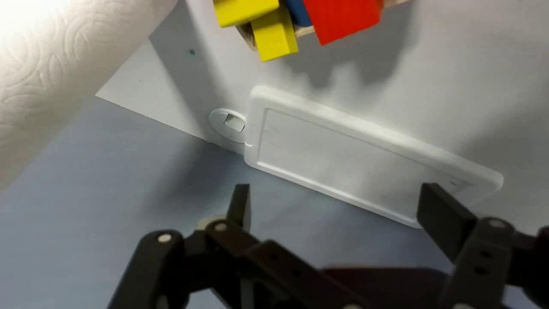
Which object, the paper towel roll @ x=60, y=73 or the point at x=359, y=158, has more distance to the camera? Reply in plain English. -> My answer is the point at x=359, y=158.
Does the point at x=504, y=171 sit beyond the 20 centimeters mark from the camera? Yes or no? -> yes
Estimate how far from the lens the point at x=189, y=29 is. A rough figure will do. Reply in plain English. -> Maybe 36 centimeters.
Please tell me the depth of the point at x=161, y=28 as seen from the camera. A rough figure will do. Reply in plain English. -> Depth: 38 centimeters.
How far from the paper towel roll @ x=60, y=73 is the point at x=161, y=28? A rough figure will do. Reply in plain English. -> Somewhere around 18 centimeters.
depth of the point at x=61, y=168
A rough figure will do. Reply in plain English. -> Estimated at 51 centimeters.
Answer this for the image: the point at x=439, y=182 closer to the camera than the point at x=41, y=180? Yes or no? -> yes
